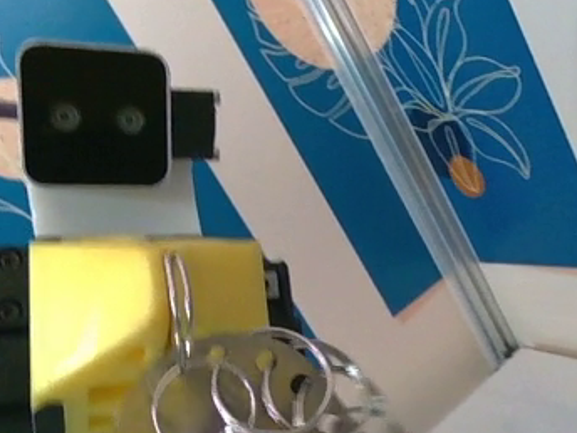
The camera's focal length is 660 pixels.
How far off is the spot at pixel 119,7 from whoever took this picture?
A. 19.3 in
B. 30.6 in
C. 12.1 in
B
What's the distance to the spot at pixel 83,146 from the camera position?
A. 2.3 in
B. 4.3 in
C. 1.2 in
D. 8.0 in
D
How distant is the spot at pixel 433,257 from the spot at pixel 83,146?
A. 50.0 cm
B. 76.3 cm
B
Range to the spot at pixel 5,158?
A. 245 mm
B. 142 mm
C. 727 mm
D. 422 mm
C
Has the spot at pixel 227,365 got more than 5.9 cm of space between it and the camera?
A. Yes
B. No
A
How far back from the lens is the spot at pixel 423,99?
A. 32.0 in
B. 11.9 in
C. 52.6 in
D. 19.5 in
A
